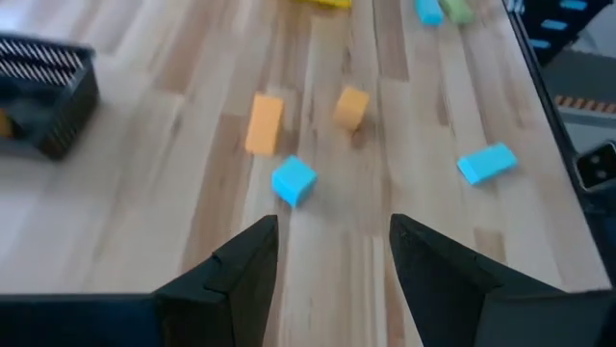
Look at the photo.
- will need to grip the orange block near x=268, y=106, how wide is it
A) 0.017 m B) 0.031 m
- B)
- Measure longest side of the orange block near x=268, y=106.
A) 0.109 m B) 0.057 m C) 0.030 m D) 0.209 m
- B)
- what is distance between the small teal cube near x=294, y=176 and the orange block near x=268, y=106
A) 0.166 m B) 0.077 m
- B)
